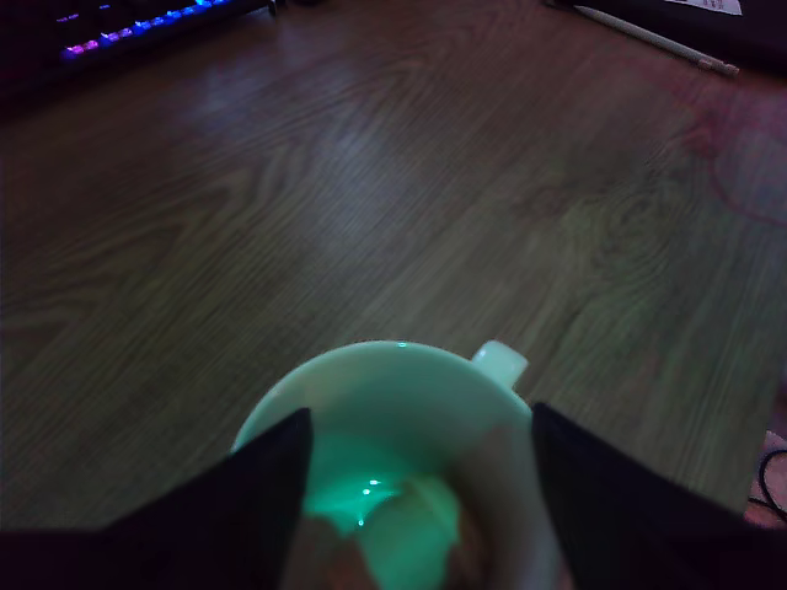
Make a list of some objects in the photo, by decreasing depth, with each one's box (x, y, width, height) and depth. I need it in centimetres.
pencil: [574, 6, 165, 71]; 45.0 cm
black backlit keyboard: [0, 0, 277, 97]; 31.0 cm

